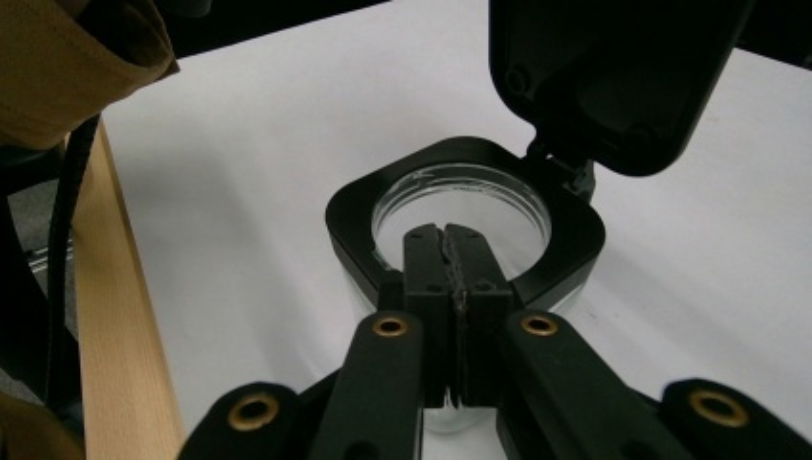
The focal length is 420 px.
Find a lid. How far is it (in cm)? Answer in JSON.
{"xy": [608, 66], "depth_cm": 12.2}
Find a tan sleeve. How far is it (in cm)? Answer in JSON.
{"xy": [64, 71], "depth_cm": 18.0}
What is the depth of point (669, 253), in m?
0.222
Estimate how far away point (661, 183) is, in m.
0.260
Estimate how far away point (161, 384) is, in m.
0.193
